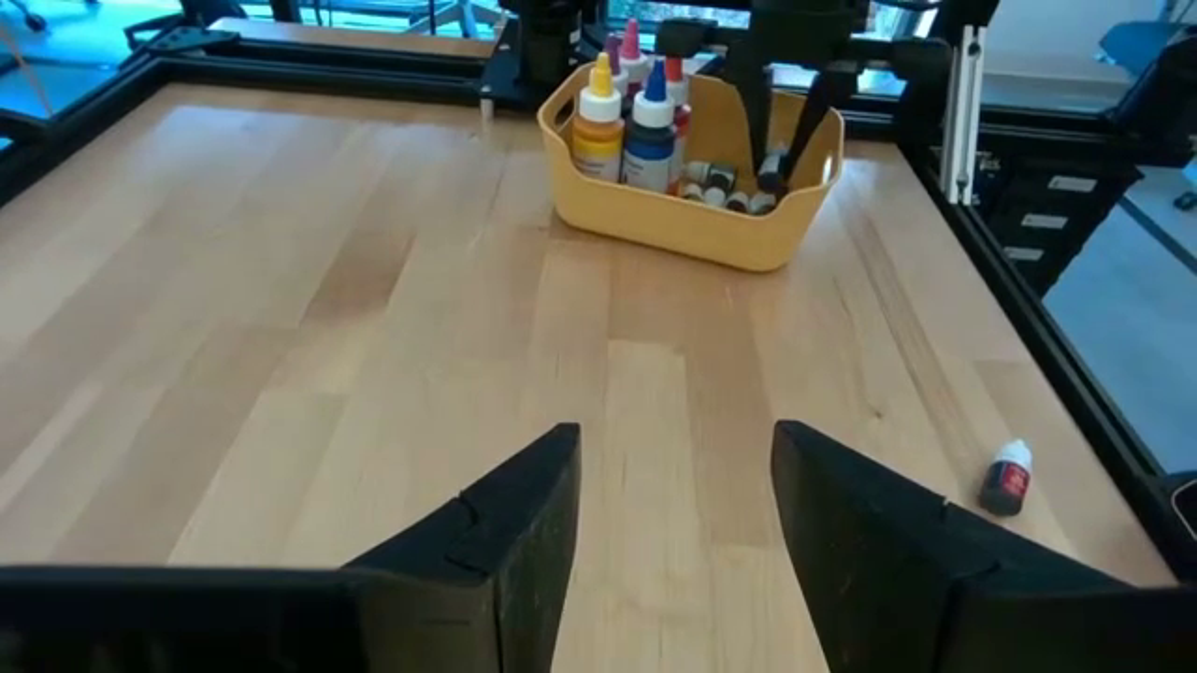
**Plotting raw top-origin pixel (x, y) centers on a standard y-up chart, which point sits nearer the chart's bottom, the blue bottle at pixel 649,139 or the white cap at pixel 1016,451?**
the blue bottle

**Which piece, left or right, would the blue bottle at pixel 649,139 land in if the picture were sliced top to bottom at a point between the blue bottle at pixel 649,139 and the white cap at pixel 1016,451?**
left

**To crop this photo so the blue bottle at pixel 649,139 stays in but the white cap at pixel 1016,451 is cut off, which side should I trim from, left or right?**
right

